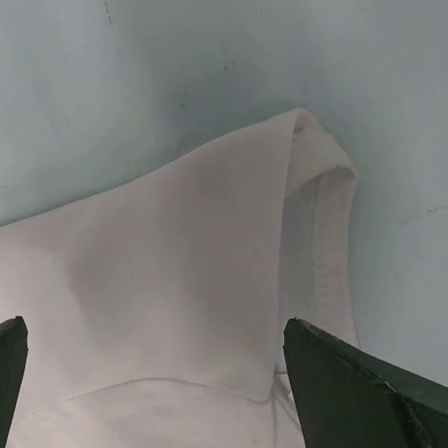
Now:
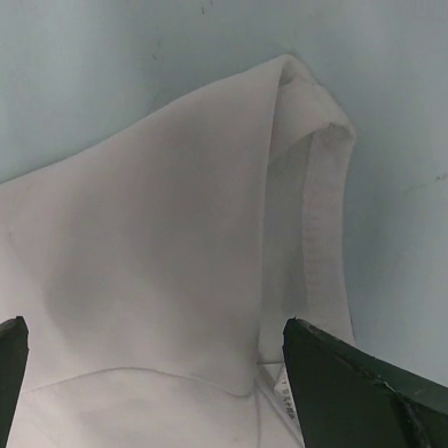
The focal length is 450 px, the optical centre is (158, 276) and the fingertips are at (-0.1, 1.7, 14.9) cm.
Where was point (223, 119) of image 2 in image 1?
[245, 161]
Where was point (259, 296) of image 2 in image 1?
[276, 312]
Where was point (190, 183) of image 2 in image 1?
[215, 216]
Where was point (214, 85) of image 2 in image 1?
[237, 132]
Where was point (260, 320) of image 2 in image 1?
[276, 334]
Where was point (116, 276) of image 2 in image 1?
[146, 296]
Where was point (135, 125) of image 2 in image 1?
[167, 165]
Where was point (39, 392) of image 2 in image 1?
[72, 402]
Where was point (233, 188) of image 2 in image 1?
[253, 220]
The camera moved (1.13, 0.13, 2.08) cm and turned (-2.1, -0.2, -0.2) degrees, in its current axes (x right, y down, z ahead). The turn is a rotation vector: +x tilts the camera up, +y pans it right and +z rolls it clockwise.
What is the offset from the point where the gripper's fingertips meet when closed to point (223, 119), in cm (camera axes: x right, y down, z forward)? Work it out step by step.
Match in image 1: (245, 161)
Lens distortion: small
Without the rotation = (245, 161) rotated by (2.1, 0.2, 0.2) degrees = (248, 143)
Disparity in x = 248 - 223 = 25 px
Pixels from centre = 248 - 158 = 90 px
Depth = (focal length * move right - pixels from centre * move ahead) / disparity = (450 * 1.13 - 90 * 2.08) / 25 = (508.5 - 187.2) / 25 = 321.3 / 25 = 12.9 cm
Right of the camera = (x - centre x) * depth / focal length = (223 - 158) * 12.9 / 450 = 1.9 cm
Down from the camera = (y - centre y) * depth / focal length = (119 - 276) * 12.9 / 450 = -4.5 cm
Offset = (right, down, depth) - fingertips = (1.9, -4.5, 12.9) - (-0.1, 1.7, 14.9) = (2.0, -6.2, -2.0) cm
Is that point where the fingertips would close? no
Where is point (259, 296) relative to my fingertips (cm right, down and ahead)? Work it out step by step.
Match in image 1: (276, 312)
Lens distortion: small
Without the rotation = (276, 312) rotated by (2.1, 0.2, 0.2) degrees = (277, 296)
Disparity in x = 277 - 259 = 18 px
Pixels from centre = 277 - 158 = 119 px
Depth = (focal length * move right - pixels from centre * move ahead) / disparity = (450 * 1.13 - 119 * 2.08) / 18 = (508.5 - 247.52) / 18 = 260.98 / 18 = 14.5 cm
Right of the camera = (x - centre x) * depth / focal length = (259 - 158) * 14.5 / 450 = 3.3 cm
Down from the camera = (y - centre y) * depth / focal length = (296 - 276) * 14.5 / 450 = 0.6 cm
Offset = (right, down, depth) - fingertips = (3.3, 0.6, 14.5) - (-0.1, 1.7, 14.9) = (3.4, -1.1, -0.4) cm
Is that point where the fingertips would close? maybe
